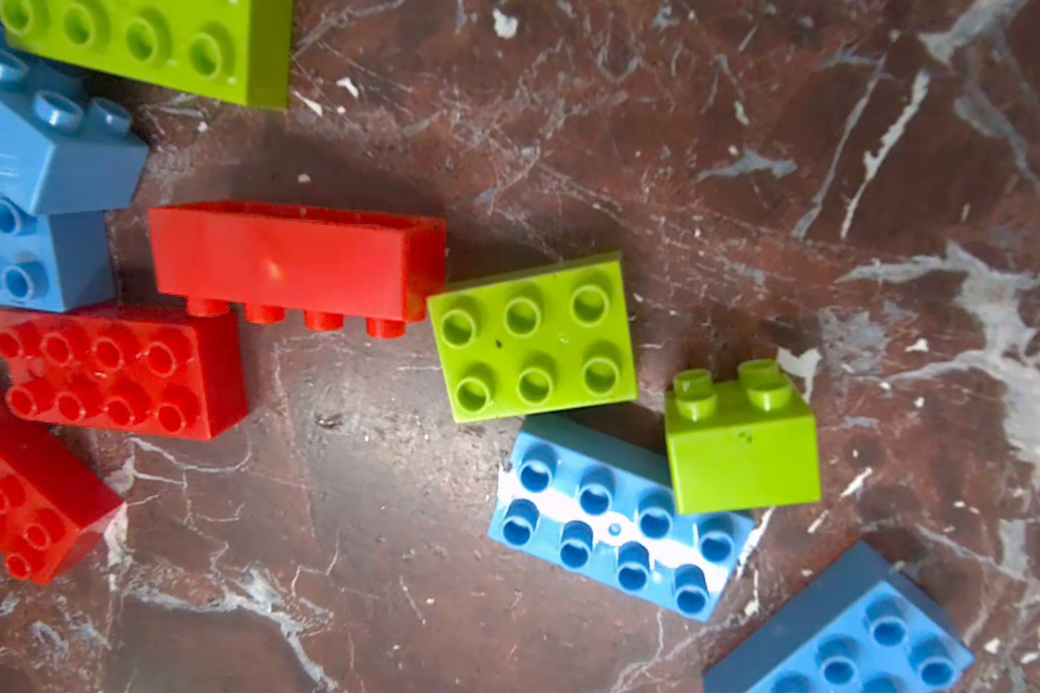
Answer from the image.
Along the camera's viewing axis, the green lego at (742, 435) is 13.8 cm out.
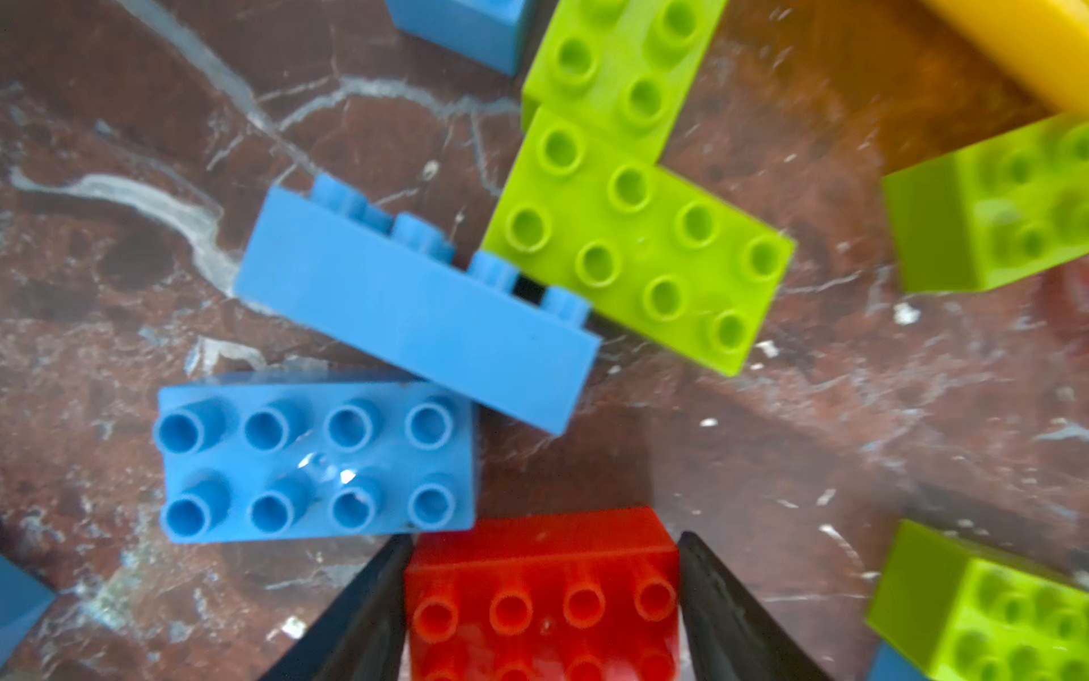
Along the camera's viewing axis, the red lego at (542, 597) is 8.4 cm out.
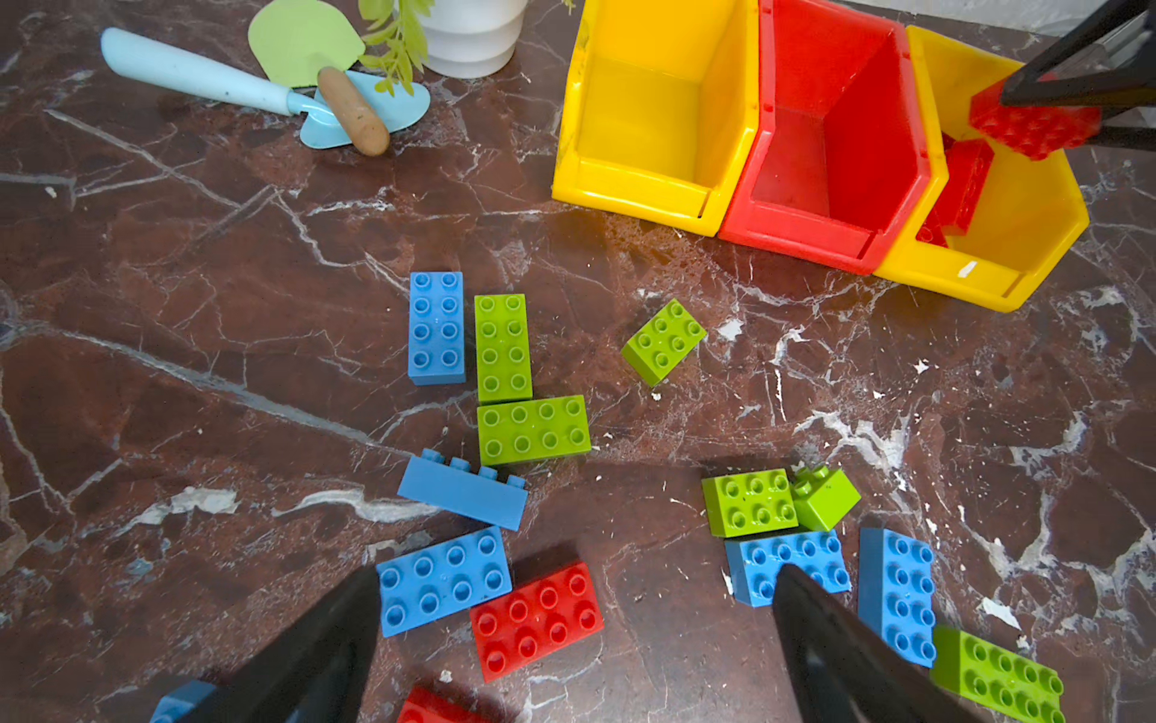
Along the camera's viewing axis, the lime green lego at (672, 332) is 26.9 cm out.
